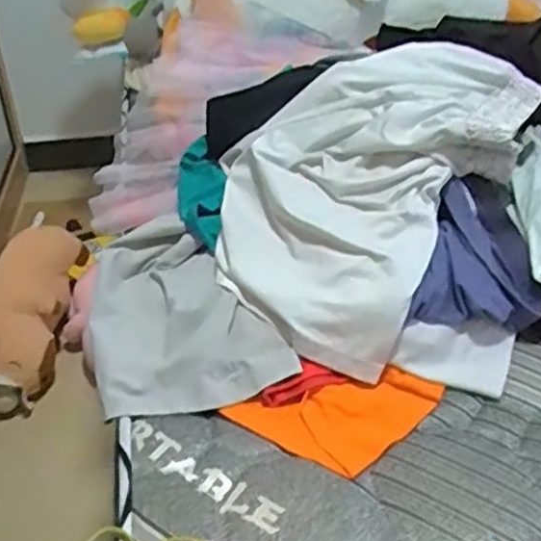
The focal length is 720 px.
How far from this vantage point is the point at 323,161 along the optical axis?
752 millimetres

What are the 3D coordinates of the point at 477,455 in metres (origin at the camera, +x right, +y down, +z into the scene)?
(0.166, 0.148, 0.584)

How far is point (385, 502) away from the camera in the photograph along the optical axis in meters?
0.551

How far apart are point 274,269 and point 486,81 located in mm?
346

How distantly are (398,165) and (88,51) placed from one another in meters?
0.995

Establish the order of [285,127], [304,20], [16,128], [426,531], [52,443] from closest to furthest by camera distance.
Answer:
[426,531] → [285,127] → [304,20] → [52,443] → [16,128]

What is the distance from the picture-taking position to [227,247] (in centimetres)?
72.6

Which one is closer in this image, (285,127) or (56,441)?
(285,127)

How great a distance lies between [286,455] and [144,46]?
0.917 metres

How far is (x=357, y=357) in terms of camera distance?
25.09 inches

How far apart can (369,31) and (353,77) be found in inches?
16.03

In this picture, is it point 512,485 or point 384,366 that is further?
point 384,366

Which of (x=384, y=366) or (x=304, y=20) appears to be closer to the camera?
(x=384, y=366)

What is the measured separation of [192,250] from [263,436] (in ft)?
0.905

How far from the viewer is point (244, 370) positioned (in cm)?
65.1

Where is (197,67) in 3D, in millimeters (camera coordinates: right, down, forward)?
(-109, -303, 1074)

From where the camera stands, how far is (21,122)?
2122 mm

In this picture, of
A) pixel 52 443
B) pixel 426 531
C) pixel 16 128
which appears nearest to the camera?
pixel 426 531

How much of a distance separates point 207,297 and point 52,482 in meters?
0.679

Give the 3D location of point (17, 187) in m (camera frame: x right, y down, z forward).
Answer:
(-0.725, -0.239, 2.044)

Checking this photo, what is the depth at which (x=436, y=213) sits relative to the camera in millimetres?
704

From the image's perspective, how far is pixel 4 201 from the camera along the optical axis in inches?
72.54

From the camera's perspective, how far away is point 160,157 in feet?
3.377
